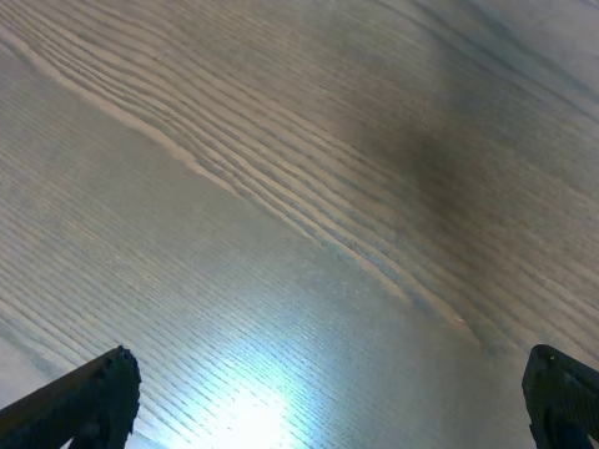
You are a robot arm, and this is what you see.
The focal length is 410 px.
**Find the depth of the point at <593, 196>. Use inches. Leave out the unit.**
11.7

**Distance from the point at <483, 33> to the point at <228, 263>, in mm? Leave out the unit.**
277

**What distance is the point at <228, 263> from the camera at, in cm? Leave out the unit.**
31.6

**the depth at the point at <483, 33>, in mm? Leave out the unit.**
321

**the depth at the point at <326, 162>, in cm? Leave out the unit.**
31.9

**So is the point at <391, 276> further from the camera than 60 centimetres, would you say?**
no

